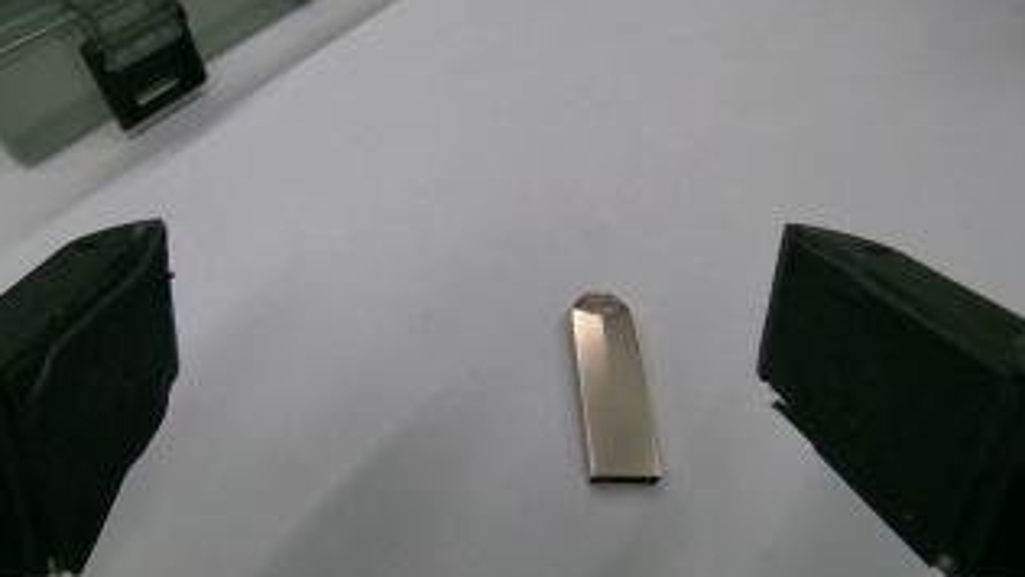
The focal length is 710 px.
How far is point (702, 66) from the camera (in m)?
0.196
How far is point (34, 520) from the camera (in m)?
0.063
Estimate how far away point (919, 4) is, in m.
0.212
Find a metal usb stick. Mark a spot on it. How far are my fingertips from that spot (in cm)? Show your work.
Where the fingertips would meet: at (482, 303), depth ≈ 11.4 cm
Metal usb stick: at (617, 387), depth ≈ 13.4 cm
Ahead = object depth - fingertip depth = 13.4 - 11.4 = 2.0 cm
Right of the fingertips ≈ 2.8 cm
Down from the fingertips ≈ 1.7 cm
Straight-line distance = √(ahead² + right² + down²) = √(2.0² + 2.8² + 1.7²) = 3.8 cm
